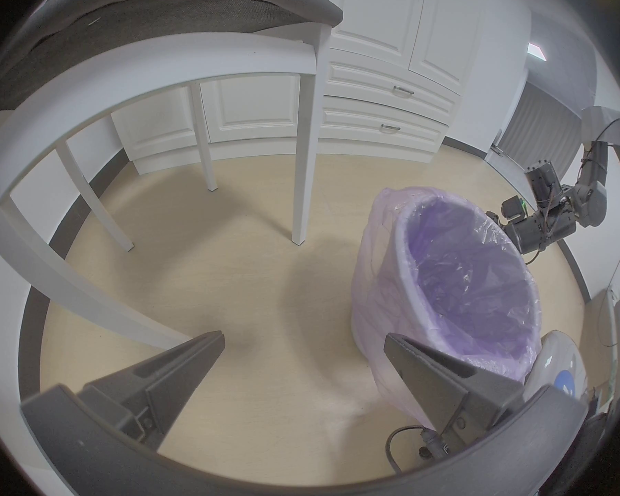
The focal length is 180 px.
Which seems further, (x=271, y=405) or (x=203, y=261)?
(x=203, y=261)

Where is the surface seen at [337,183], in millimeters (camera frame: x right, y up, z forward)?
(104, 238, 632)

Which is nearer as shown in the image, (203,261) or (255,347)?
(255,347)

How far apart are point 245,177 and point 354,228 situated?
0.43 m

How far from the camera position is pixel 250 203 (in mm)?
517

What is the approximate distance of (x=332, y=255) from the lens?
43.4cm

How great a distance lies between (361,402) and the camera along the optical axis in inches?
9.69

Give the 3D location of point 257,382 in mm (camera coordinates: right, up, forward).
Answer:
(-88, -233, 253)

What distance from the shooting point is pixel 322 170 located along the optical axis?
2.231ft

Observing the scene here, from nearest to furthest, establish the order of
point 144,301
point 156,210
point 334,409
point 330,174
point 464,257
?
point 464,257
point 334,409
point 144,301
point 156,210
point 330,174

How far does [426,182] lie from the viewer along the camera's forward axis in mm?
758

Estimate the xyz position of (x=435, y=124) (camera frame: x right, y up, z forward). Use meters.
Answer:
(0.663, 0.646, 0.699)

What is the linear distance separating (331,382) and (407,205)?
11.99 inches

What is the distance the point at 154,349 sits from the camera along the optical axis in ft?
0.82

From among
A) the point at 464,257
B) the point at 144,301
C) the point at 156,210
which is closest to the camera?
the point at 464,257

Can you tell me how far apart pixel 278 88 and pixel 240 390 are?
86.1cm

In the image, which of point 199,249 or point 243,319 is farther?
point 199,249

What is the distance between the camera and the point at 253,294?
352mm

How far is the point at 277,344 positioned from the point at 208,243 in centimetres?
29.8

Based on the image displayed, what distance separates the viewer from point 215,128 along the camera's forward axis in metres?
0.56

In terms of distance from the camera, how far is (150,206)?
471mm

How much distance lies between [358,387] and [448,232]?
29.6 centimetres

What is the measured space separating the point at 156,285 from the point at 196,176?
17.96 inches
